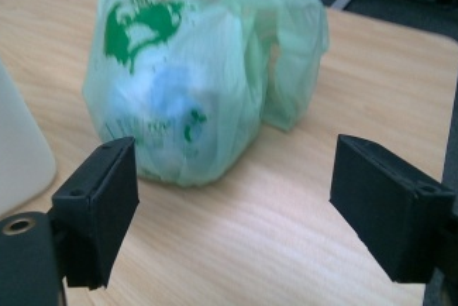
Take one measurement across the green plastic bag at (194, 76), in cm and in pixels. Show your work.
Physical size ≈ 19.0 cm
Opposite edges: (86, 76), (316, 76)
Apparent size = 316 - 86 = 230 px
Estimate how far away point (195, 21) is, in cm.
23.1
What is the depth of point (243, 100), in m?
0.23
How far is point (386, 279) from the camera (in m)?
0.21
